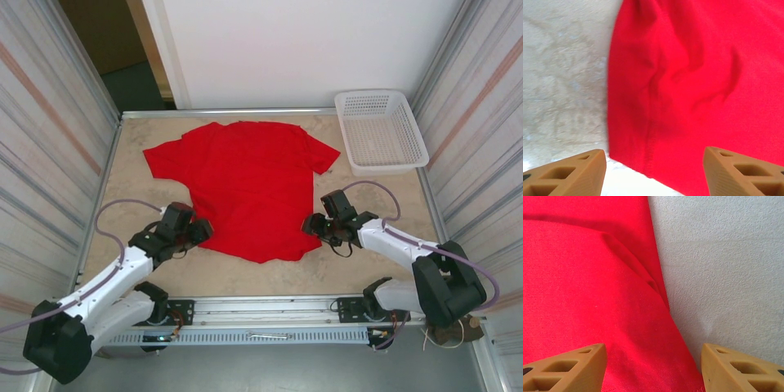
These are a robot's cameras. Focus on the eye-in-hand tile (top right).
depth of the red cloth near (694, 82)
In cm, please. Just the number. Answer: 16.6
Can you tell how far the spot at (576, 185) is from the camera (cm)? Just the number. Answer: 6.2
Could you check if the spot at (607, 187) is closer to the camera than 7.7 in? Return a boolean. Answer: True
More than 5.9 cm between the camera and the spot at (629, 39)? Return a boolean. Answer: True
